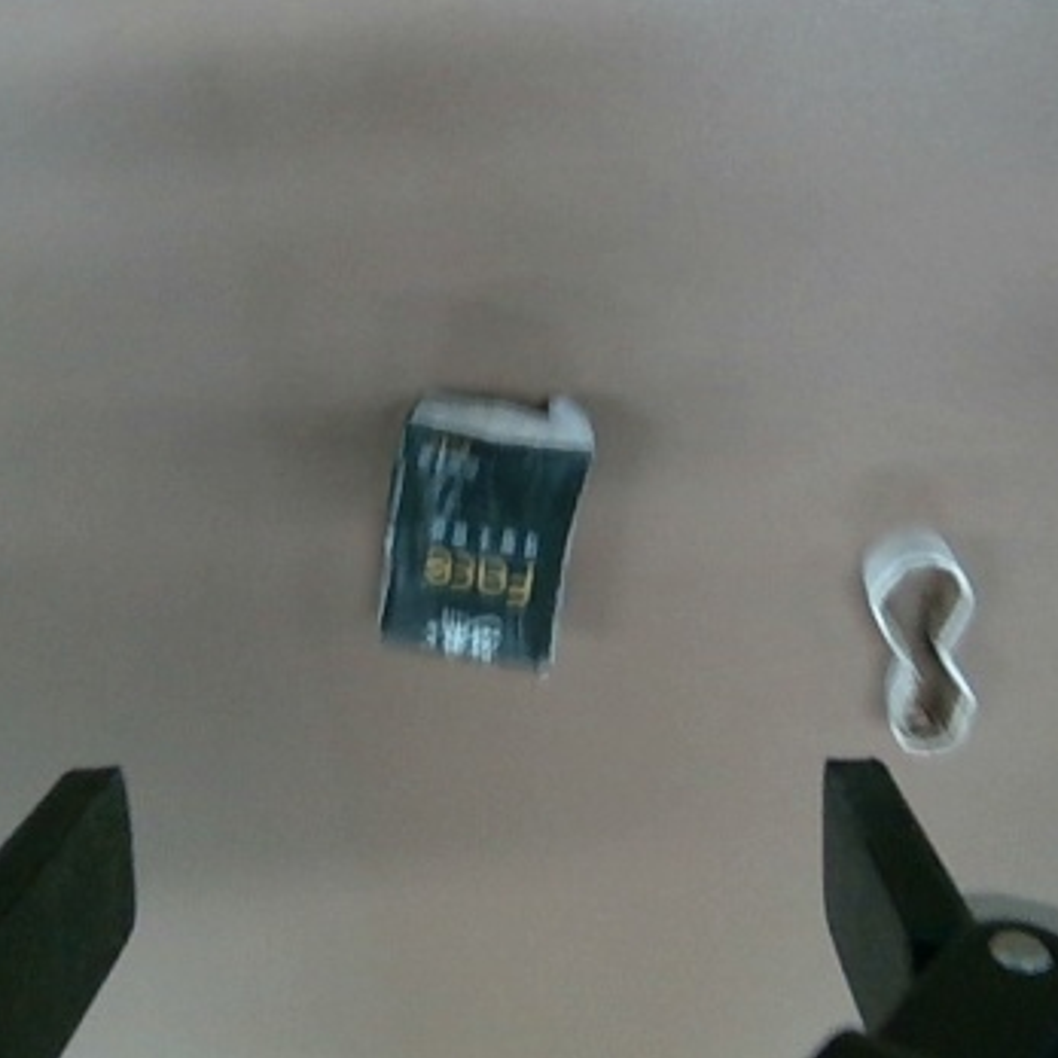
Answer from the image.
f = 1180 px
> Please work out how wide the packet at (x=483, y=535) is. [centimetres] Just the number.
5.6
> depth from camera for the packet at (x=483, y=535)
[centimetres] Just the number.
35.5
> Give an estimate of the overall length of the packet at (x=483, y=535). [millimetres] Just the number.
81
